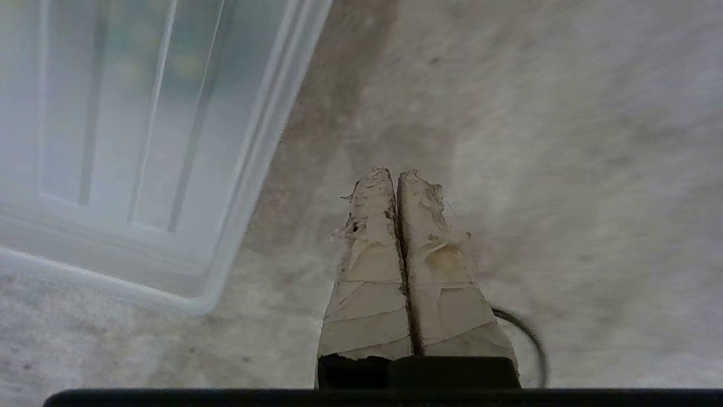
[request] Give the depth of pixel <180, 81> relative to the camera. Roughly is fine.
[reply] 20 centimetres.
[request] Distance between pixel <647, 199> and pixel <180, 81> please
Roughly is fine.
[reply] 35 centimetres.
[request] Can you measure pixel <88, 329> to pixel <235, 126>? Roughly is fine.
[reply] 20 centimetres.
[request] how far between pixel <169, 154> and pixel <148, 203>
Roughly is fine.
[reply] 4 centimetres.
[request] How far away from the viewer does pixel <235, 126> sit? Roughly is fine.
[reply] 22 centimetres.
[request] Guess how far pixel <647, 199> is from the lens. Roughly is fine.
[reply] 29 centimetres.
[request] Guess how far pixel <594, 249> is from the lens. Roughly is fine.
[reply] 31 centimetres.
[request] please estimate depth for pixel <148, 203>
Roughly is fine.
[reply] 23 centimetres.
